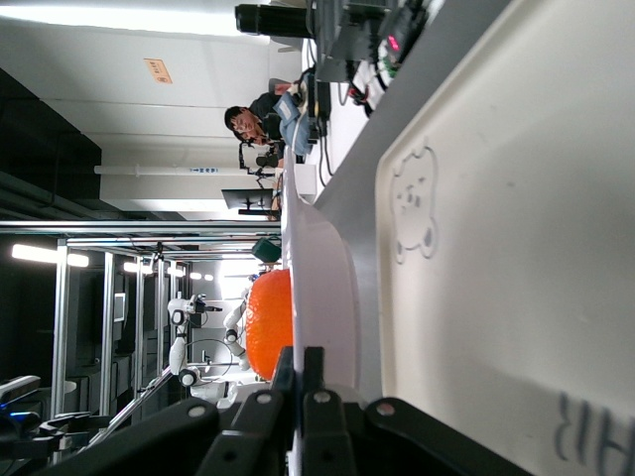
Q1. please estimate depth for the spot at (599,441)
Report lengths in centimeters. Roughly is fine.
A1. The spot at (599,441) sits about 14 centimeters away.

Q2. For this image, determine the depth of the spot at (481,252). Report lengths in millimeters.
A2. The spot at (481,252) sits about 223 millimeters away.

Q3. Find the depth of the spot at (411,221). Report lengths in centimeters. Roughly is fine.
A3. That's 34 centimeters.

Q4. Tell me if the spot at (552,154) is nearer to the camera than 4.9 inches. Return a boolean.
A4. False

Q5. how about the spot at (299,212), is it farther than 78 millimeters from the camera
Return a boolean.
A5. True

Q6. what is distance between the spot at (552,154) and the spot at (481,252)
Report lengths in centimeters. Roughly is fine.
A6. Around 7 centimeters.

